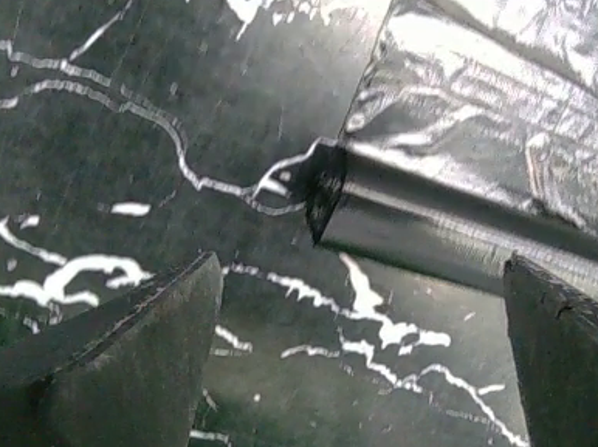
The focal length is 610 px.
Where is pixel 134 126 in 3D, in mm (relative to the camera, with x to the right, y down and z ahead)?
(-46, -28, 176)

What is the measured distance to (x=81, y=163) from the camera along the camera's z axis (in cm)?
17.8

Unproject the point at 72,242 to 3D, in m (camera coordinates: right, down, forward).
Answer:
(-0.066, 0.005, 0.186)

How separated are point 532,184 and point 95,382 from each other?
0.156 meters

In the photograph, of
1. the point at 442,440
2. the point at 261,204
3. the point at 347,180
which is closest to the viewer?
the point at 347,180

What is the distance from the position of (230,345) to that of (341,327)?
3.7cm

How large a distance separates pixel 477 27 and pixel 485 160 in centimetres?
4.3

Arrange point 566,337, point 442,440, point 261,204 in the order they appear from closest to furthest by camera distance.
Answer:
point 566,337, point 261,204, point 442,440

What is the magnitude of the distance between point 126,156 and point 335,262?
7.2 cm

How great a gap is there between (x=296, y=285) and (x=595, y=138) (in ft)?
0.367

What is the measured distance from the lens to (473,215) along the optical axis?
0.588 feet

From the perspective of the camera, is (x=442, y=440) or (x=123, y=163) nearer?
(x=123, y=163)

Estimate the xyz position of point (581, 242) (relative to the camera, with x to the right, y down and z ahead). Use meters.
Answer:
(0.092, 0.006, 0.188)

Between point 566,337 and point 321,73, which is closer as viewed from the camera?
point 566,337

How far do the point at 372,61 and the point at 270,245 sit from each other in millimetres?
65

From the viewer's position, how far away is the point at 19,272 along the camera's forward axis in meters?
0.188

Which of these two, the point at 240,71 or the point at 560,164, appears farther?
the point at 560,164

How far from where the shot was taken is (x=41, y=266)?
188mm

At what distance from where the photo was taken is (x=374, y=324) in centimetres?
20.8

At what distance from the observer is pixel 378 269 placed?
0.659ft

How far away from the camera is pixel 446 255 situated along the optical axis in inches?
7.03

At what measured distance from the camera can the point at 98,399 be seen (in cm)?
8.8

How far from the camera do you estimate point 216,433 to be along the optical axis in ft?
0.706
